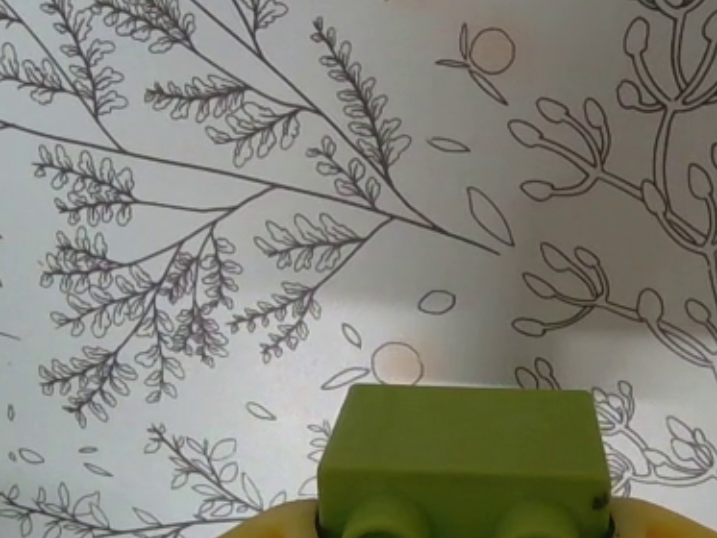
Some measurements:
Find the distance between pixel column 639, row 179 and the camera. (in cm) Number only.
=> 11
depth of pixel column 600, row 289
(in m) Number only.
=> 0.12
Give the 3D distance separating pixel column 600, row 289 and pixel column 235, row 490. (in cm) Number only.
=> 8
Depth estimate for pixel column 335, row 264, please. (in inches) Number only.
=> 5
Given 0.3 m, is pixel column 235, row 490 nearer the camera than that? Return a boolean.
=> True
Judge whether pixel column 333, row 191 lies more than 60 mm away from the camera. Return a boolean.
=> True
